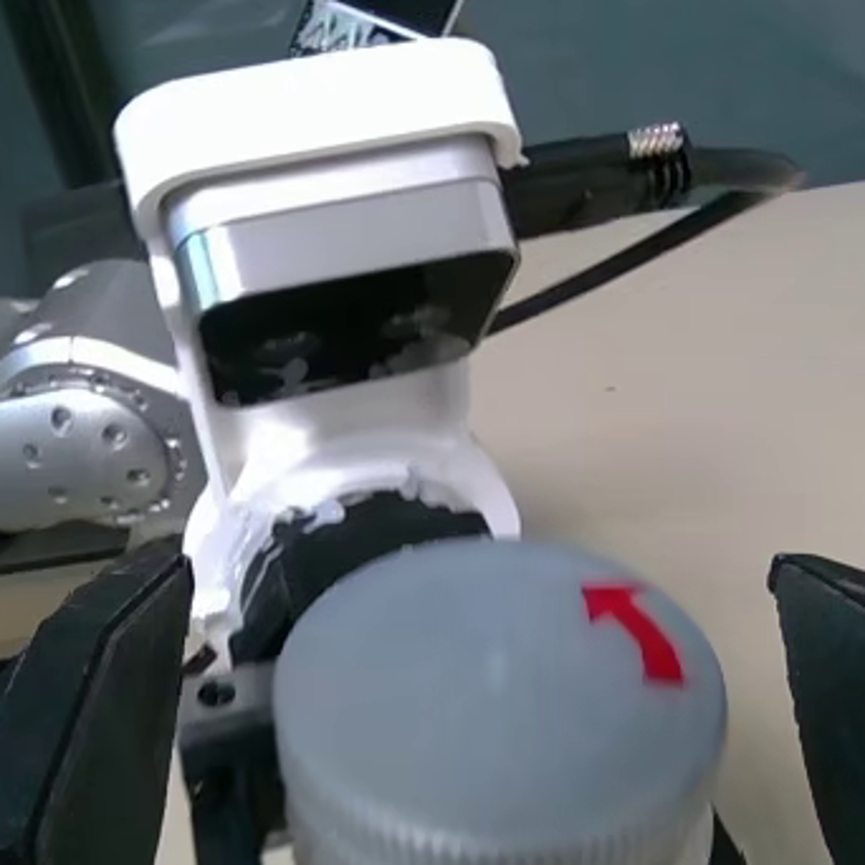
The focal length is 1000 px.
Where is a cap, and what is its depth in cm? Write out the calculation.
Location: (494, 671)
Endpoints: (276, 718), (724, 718)
Span in the image = 724 − 276 = 448 px
Actual span ≈ 4.7 cm
Depth = focal length × actual span / span in the image = 1000 × 4.7 / 448 = 10.5 cm
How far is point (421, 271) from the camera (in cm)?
13.3
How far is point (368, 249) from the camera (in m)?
0.131
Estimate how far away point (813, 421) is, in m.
0.460
